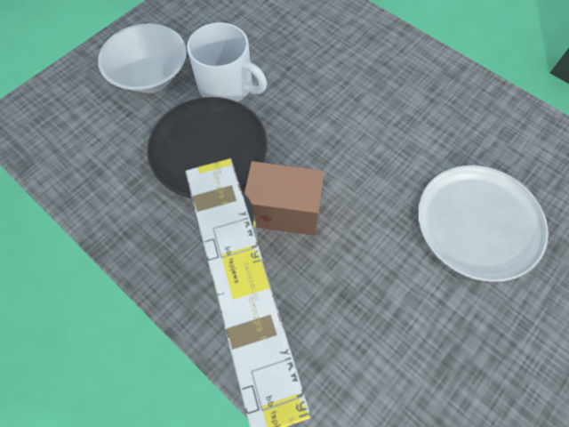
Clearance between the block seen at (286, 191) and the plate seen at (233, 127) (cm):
0.4
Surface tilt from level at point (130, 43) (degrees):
54
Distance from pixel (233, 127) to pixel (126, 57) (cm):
18.0
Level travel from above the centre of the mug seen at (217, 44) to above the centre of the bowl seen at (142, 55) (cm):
10.0
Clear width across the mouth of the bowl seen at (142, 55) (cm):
10.3
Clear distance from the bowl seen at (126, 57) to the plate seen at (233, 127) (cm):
3.0
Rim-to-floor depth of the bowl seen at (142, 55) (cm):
3.7
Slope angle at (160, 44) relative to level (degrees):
54
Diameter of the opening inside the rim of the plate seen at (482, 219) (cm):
13.7
